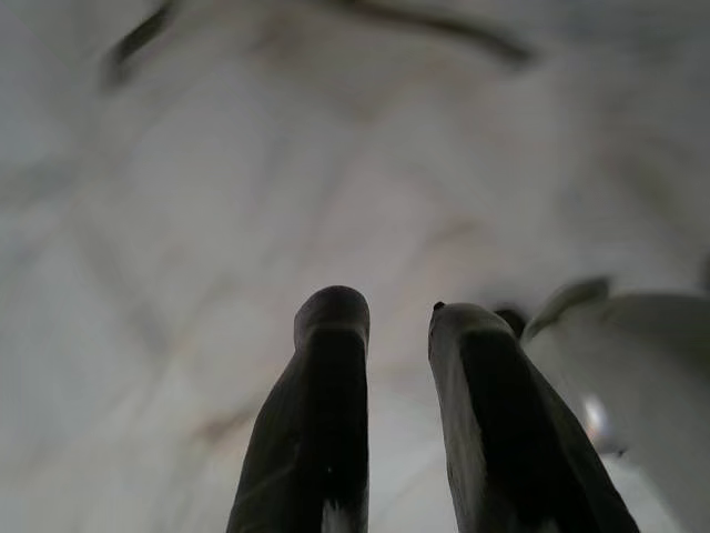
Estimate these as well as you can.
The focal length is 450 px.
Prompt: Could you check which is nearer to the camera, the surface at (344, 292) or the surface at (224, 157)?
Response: The surface at (344, 292).

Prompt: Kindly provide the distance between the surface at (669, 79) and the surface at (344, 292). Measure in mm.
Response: 881 mm.

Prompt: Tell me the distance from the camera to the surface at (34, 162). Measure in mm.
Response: 820 mm.

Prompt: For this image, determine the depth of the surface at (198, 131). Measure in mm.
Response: 773 mm.

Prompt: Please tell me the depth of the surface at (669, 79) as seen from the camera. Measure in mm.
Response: 744 mm.

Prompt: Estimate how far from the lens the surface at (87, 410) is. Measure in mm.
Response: 797 mm.

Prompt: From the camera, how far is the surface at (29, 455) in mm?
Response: 824 mm.

